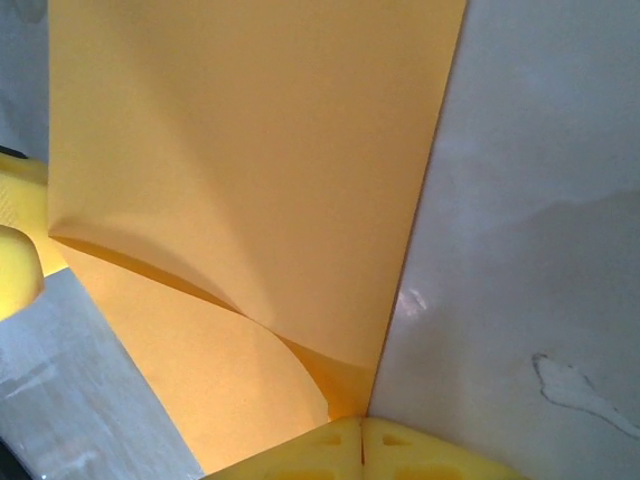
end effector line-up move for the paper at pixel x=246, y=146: 23 mm left / 57 mm up
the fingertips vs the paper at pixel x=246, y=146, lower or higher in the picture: lower
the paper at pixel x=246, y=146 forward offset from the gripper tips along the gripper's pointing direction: 21 mm
